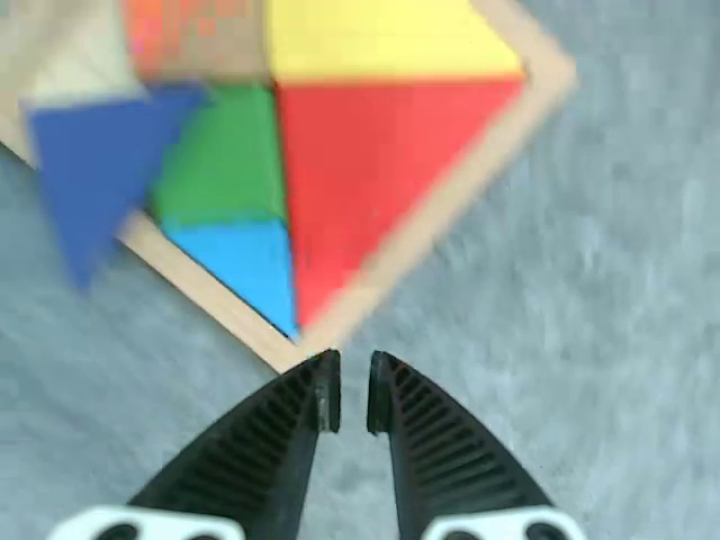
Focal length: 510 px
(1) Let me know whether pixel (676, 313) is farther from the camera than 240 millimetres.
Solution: no
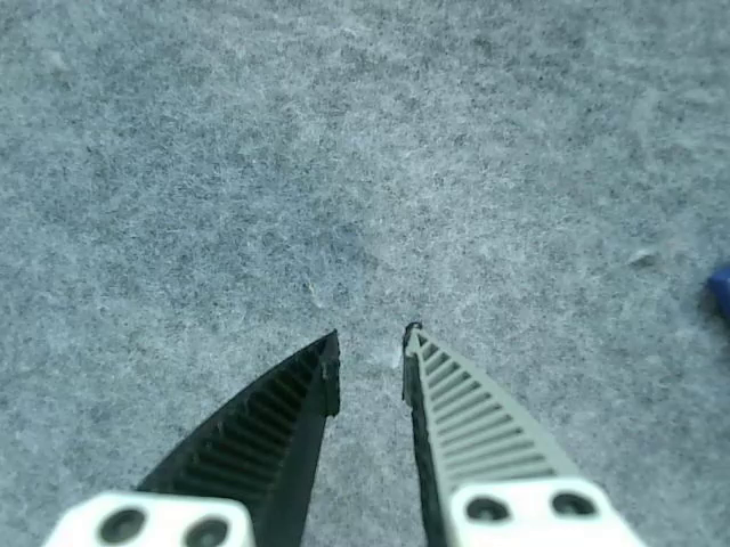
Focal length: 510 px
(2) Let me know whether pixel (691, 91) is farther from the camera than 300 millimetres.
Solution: no
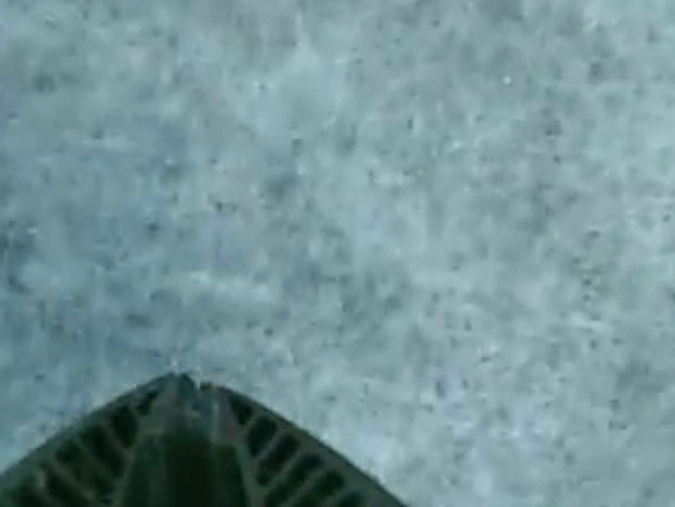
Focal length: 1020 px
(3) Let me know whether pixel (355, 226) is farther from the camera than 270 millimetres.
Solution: no
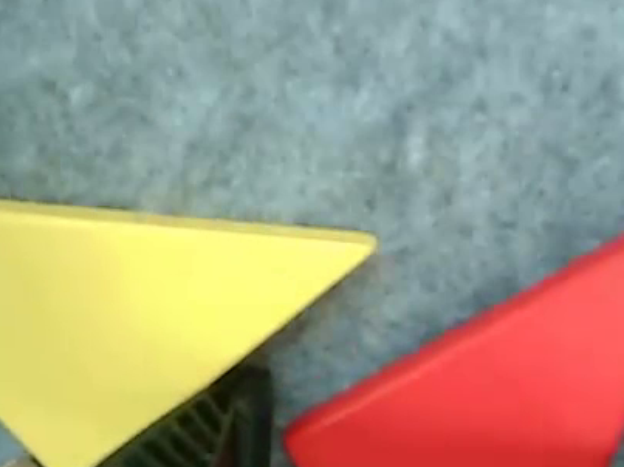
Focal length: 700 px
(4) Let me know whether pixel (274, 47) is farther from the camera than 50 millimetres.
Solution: yes
